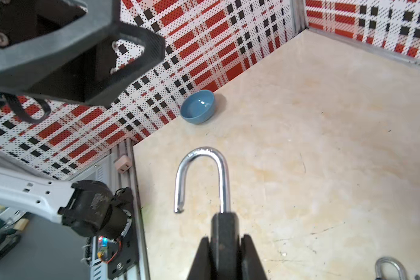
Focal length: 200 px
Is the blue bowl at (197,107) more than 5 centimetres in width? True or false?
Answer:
true
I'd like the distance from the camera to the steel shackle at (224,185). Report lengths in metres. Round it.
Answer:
0.09 metres
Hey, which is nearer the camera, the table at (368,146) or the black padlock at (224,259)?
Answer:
the black padlock
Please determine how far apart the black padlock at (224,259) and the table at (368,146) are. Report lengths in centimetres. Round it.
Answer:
42 centimetres
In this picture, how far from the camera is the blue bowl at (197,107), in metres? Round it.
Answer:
0.65 metres
